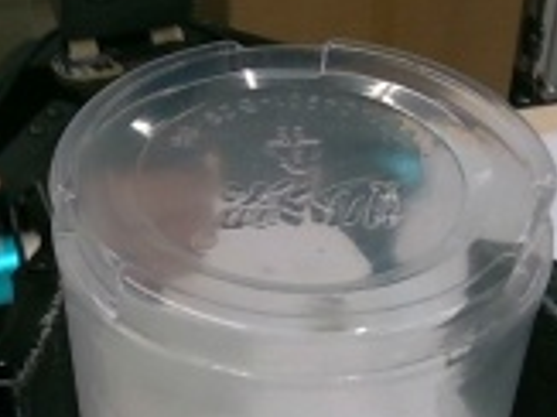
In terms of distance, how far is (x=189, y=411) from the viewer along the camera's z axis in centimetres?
7.2

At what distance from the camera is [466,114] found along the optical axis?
9.1 centimetres

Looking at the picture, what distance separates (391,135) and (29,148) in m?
0.135

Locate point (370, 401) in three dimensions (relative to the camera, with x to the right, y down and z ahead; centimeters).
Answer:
(0.9, 1.9, 7.2)

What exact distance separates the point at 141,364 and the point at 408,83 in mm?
48

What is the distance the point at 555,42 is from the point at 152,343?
2.124 metres

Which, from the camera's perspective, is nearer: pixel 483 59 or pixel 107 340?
pixel 107 340

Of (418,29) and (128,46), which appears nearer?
(128,46)

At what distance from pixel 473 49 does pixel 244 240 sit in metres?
2.016

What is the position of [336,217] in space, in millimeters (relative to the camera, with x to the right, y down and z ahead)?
(6, 1, 78)

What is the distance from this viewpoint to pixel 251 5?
1854mm

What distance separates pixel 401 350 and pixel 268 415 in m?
0.014

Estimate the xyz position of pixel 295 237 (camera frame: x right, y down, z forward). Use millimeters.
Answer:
(2, 3, 76)

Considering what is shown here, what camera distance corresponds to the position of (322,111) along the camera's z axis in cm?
9.1

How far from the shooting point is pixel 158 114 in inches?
3.49

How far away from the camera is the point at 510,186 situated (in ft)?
0.271

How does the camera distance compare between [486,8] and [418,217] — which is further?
[486,8]

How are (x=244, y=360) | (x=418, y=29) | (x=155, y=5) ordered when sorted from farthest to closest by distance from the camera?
1. (x=418, y=29)
2. (x=155, y=5)
3. (x=244, y=360)

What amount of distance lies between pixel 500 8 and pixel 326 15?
43.8 cm

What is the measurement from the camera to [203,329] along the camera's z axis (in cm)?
6.7

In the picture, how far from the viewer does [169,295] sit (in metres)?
0.067

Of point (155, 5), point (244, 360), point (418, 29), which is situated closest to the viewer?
point (244, 360)

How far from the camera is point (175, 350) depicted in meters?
0.069
